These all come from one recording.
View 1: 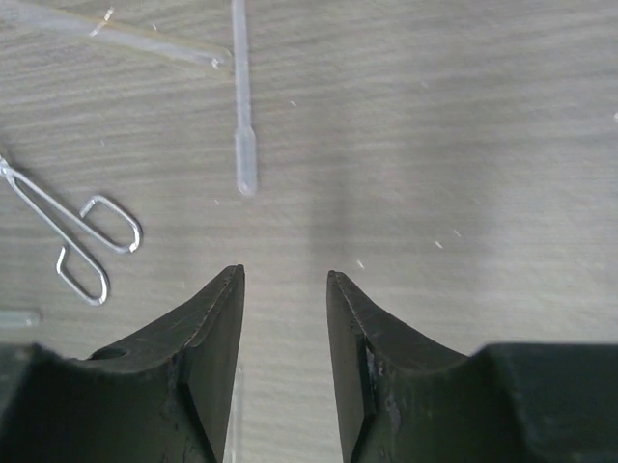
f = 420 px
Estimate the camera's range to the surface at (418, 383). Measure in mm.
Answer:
It's 45 millimeters away.
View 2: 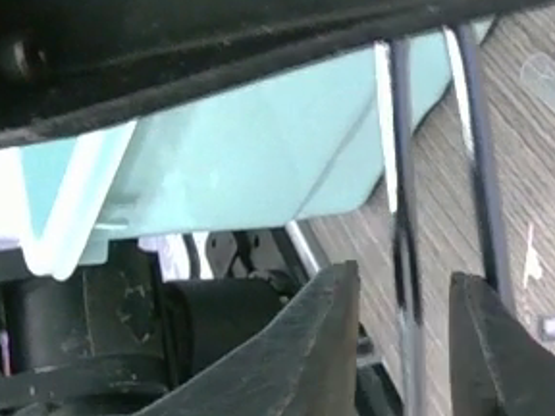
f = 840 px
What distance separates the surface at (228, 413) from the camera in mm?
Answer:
The depth is 84 millimeters.
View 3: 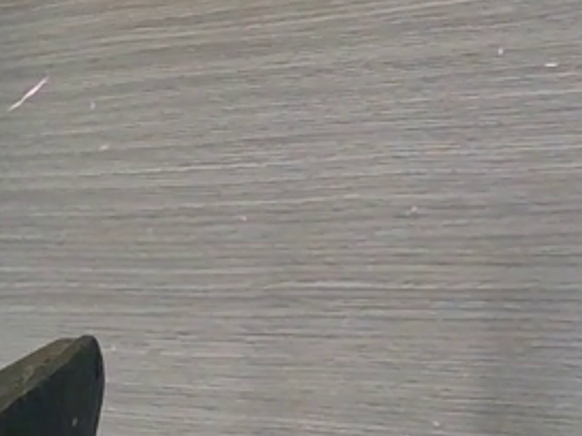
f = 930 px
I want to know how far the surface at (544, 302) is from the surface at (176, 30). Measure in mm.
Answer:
Looks like 219 millimeters.
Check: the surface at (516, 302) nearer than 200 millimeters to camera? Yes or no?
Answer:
No
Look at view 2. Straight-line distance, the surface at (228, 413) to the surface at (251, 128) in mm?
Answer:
I get 221 millimeters.
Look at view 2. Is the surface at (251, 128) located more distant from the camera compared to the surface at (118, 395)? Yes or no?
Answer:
No
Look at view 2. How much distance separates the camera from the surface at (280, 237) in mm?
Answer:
About 455 millimeters from the camera.
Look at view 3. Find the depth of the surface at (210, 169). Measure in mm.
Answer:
Maybe 402 millimeters.
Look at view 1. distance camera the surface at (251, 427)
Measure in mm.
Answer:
Roughly 276 millimeters from the viewpoint.
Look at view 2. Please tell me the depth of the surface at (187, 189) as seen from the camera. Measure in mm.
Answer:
I'd say 314 millimeters.
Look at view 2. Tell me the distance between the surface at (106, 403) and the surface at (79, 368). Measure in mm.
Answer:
Roughly 18 millimeters in a straight line.
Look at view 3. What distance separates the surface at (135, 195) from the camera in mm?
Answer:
Roughly 416 millimeters from the viewpoint.
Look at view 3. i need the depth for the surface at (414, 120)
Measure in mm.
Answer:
Estimated at 365 millimeters.
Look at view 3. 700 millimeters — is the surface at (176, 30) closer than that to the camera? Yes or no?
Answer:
Yes
